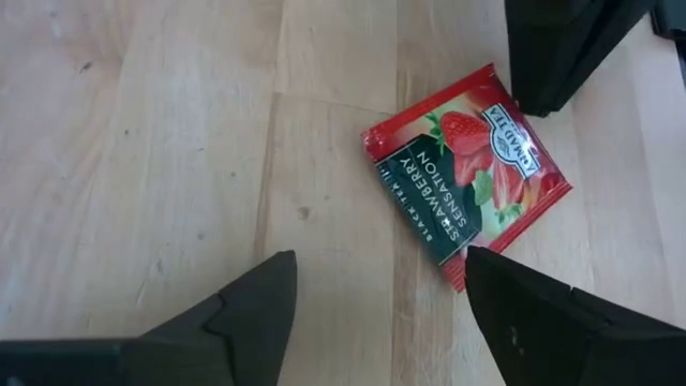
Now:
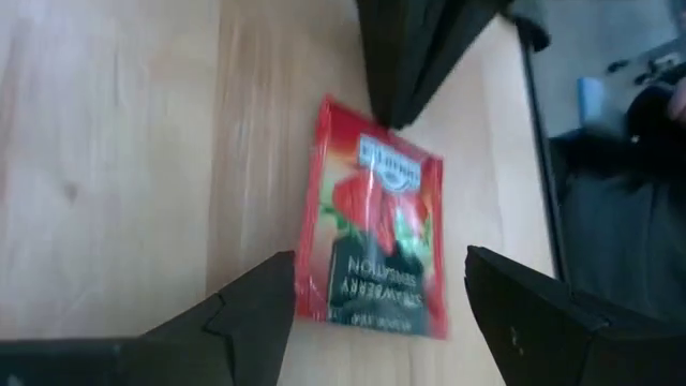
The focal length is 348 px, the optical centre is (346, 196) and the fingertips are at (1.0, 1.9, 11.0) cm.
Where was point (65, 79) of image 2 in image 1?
[300, 135]
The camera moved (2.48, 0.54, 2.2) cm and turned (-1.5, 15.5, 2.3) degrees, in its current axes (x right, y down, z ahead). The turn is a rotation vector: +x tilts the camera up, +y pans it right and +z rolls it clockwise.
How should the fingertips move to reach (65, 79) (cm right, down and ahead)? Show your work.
In image 1: (300, 135)
Lens distortion: small
Without the rotation = (300, 135) rotated by (1.5, -15.5, -2.3) degrees = (195, 124)
Disparity in x = 195 - 65 = 130 px
Pixels from centre = 195 - 346 = -151 px
Depth = (focal length × move right - pixels from centre × move ahead) / disparity = (348 × 2.48 - (-151) × 2.2) / 130 = (863.04 - (-332.2)) / 130 = 1195.24 / 130 = 9.2 cm
Right of the camera = (x - centre x) × depth / focal length = (65 - 346) × 9.2 / 348 = -7.4 cm
Down from the camera = (y - centre y) × depth / focal length = (79 - 196) × 9.2 / 348 = -3.1 cm
Offset = (right, down, depth) - fingertips = (-7.4, -3.1, 9.2) - (1.0, 1.9, 11.0) = (-8.4, -5.0, -1.8) cm
Between the fingers? no
